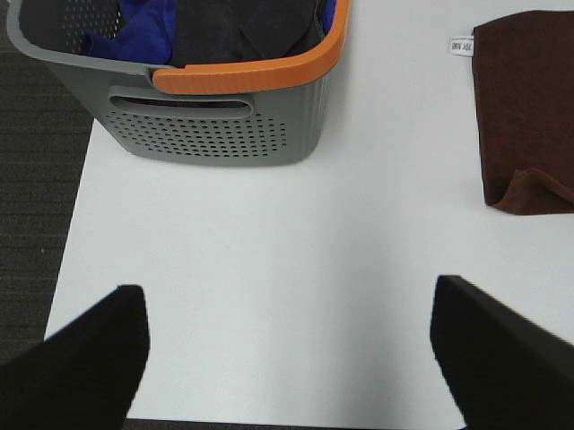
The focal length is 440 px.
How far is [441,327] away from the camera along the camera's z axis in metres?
0.114

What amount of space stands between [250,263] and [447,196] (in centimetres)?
22.5

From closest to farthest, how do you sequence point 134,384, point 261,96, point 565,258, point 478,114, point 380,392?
point 134,384
point 261,96
point 380,392
point 565,258
point 478,114

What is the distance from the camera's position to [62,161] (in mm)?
1289

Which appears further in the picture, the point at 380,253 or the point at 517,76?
the point at 517,76

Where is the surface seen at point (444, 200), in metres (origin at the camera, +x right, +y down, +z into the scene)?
(0.173, 0.005, 0.482)

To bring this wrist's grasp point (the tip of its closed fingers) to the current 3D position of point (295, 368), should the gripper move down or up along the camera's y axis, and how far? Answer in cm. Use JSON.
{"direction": "down", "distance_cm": 13.3}

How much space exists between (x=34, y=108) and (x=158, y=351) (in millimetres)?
1203

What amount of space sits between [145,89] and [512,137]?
1.310 ft

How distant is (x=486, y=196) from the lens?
1.572ft

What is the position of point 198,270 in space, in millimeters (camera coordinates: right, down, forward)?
(-90, 79, 460)

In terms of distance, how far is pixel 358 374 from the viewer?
41.8 cm

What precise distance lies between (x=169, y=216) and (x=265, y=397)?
0.209 meters

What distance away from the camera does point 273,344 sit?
0.431 metres

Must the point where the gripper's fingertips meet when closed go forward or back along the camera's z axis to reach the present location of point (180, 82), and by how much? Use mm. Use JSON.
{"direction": "forward", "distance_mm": 205}

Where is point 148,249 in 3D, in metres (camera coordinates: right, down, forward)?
(-0.145, 0.057, 0.471)

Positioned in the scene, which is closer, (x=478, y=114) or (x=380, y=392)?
(x=380, y=392)

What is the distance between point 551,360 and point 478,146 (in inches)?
18.50

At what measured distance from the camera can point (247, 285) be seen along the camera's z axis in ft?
1.487

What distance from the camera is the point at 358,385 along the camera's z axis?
414 mm

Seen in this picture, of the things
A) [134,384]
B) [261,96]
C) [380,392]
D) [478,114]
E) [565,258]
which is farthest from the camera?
[478,114]

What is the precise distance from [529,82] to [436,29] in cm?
13.1

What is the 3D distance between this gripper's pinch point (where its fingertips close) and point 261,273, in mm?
341

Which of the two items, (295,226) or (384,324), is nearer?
(384,324)

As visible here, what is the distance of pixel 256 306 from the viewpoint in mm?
445

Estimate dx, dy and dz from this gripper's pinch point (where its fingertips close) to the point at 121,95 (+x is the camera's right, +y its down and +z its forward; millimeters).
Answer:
(-130, -111, 233)

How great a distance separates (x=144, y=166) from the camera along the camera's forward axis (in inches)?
20.01
